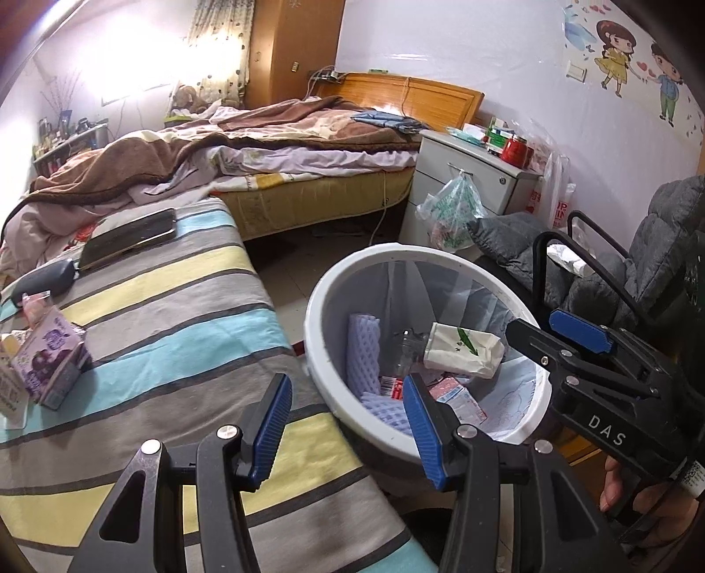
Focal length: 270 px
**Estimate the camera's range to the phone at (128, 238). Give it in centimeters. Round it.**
26 cm

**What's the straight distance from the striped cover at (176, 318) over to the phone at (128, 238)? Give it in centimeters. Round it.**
19 cm

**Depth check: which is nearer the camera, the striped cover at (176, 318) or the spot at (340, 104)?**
the striped cover at (176, 318)

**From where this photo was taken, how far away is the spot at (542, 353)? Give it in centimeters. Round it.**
12 cm

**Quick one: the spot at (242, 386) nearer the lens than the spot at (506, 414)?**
yep

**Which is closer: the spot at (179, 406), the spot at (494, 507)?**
the spot at (494, 507)

